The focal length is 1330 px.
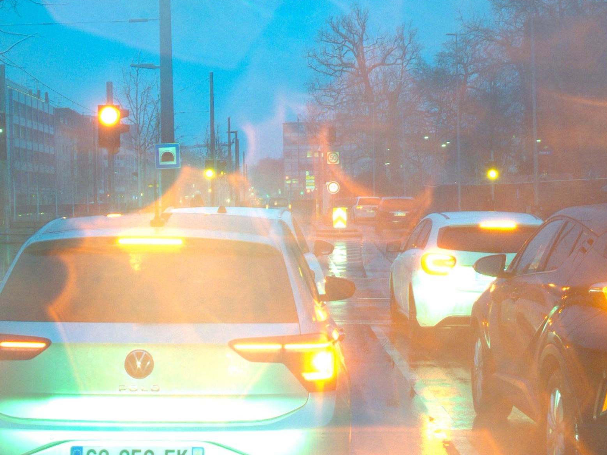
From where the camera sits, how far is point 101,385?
5.14m

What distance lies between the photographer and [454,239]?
13.8 meters

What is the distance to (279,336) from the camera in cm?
521

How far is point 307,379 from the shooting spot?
17.1 feet

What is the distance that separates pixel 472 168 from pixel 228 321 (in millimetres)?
8892

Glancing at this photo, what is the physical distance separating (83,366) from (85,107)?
88.1 feet

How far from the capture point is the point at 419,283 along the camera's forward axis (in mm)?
13939

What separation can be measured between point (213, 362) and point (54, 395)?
63cm

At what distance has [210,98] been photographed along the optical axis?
31.7 metres

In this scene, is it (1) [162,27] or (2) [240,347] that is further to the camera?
(1) [162,27]

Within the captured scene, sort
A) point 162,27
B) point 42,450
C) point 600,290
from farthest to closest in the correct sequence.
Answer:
point 162,27, point 600,290, point 42,450

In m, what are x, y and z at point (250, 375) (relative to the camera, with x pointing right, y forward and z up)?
(-0.21, 5.18, -0.57)

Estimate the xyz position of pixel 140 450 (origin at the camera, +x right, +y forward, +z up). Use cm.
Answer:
(-62, 509, -85)

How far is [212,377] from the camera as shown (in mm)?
5165

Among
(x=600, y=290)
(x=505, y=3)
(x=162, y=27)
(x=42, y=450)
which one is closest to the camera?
(x=42, y=450)

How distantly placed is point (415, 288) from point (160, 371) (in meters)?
8.91

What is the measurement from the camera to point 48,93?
31.2 meters

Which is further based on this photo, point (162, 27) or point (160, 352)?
point (162, 27)

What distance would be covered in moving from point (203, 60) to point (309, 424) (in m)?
27.0

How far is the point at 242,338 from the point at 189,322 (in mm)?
217

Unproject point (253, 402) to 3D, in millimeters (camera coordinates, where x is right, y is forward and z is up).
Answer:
(-196, 5186, -678)

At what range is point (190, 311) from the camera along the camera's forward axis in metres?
5.18

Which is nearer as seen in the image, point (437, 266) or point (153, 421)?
point (153, 421)
